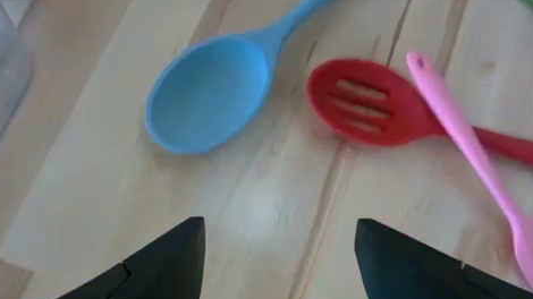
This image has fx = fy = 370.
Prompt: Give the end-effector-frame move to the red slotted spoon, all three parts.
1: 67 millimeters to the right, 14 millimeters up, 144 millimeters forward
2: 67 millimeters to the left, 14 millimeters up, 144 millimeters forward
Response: 1

